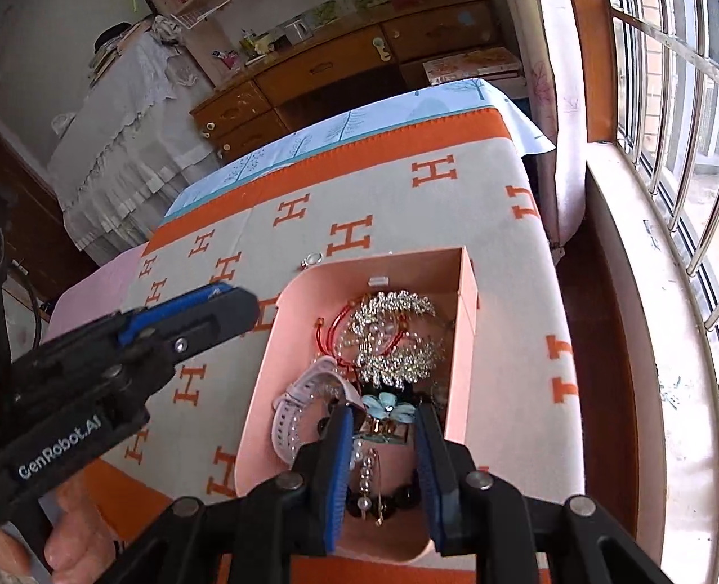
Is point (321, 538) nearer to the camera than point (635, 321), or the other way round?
point (321, 538)

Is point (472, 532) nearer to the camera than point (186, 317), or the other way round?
point (472, 532)

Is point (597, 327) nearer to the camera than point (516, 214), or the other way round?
point (516, 214)

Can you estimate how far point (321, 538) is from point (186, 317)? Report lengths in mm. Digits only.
92

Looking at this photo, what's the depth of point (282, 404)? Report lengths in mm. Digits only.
216

